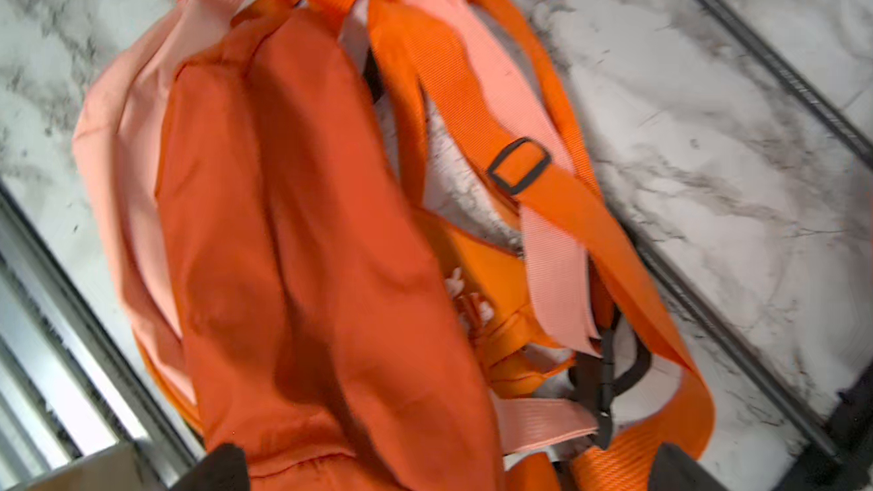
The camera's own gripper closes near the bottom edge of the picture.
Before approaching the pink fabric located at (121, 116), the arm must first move 6.8 inches left and 1.2 inches up.
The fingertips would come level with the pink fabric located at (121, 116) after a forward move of 6.5 inches.
